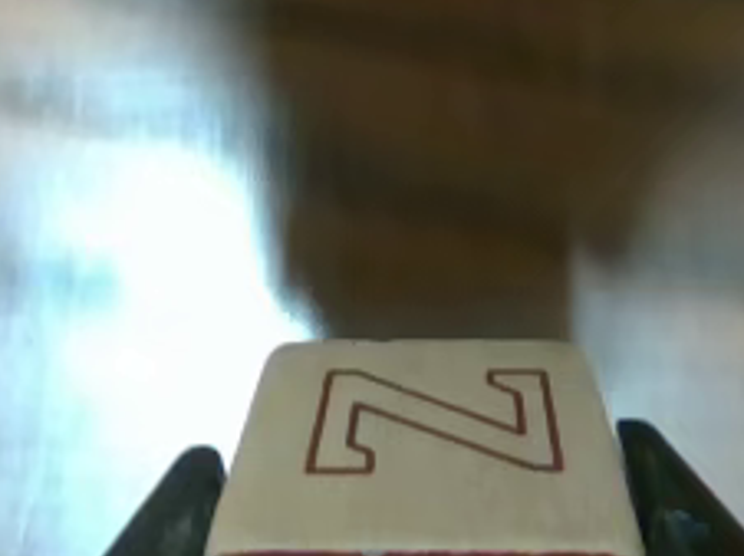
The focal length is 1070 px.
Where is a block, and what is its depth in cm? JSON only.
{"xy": [426, 547], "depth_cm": 7.2}
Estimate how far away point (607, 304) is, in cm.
11.1
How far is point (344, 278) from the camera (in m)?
0.111
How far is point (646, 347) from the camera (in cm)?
11.3
